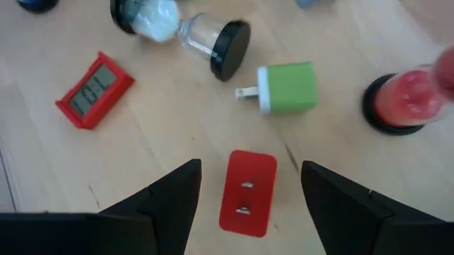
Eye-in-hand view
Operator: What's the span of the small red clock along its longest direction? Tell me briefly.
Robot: Probably 2.4 in.
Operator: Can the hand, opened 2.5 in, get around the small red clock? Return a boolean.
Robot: True
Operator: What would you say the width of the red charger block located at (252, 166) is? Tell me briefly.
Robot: The red charger block located at (252, 166): about 1.1 in.
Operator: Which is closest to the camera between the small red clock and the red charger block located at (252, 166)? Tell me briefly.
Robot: That would be the red charger block.
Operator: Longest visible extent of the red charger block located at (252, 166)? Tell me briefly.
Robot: Best guess, 1.8 in.
